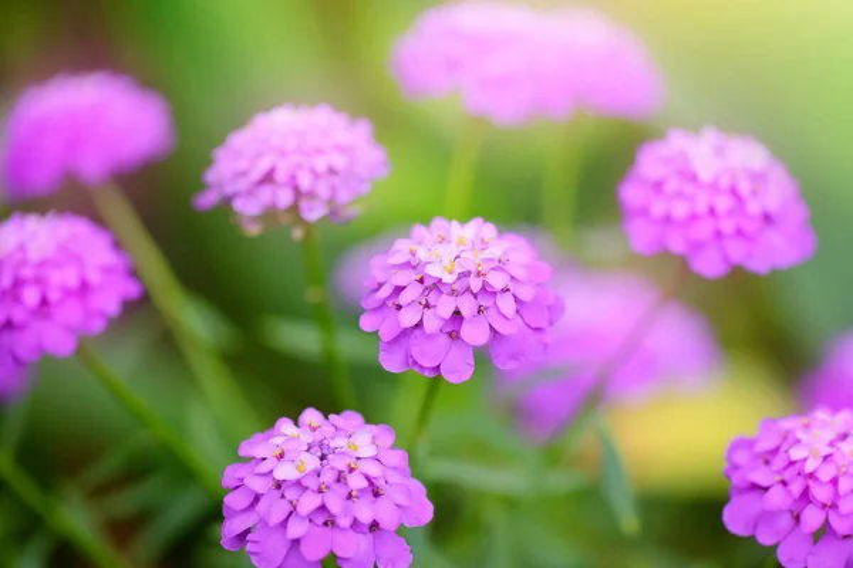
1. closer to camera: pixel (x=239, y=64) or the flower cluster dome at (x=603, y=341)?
the flower cluster dome at (x=603, y=341)
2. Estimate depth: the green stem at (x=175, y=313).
37.8 cm
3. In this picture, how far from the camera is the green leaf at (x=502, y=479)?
33.0 cm
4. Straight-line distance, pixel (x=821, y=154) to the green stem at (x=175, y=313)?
21.6 cm
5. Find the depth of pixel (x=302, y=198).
31.7 cm
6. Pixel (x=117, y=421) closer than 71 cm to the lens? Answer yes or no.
yes
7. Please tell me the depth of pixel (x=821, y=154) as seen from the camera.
49.2 cm
